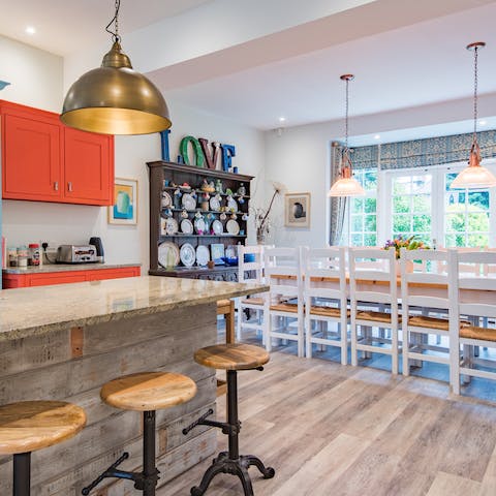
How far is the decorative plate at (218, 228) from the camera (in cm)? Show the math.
Endpoints: (217, 219), (217, 235)
Real span ≈ 21.5 cm
Span in the image = 235 − 219 = 16 px
Focal length ≈ 460 px
Distance from the camera = focal length × real span ÷ span in the image = 460 × 21.5 ÷ 16 = 618.1 cm
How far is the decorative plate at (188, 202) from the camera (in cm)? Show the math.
Endpoints: (188, 193), (188, 211)
Real span ≈ 22.9 cm
Span in the image = 211 − 193 = 18 px
Distance from the camera = focal length × real span ÷ span in the image = 460 × 22.9 ÷ 18 = 585.2 cm
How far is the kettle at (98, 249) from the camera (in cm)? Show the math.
Endpoints: (91, 236), (104, 262)
Real span ≈ 29.4 cm
Span in the image = √((104 − 91)² + (262 − 236)²) = 29 px
Distance from the camera = focal length × real span ÷ span in the image = 460 × 29.4 ÷ 29 = 466.3 cm
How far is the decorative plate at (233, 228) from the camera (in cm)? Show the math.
Endpoints: (232, 218), (232, 235)
Real span ≈ 23.5 cm
Span in the image = 235 − 218 = 17 px
Distance from the camera = focal length × real span ÷ span in the image = 460 × 23.5 ÷ 17 = 635.9 cm
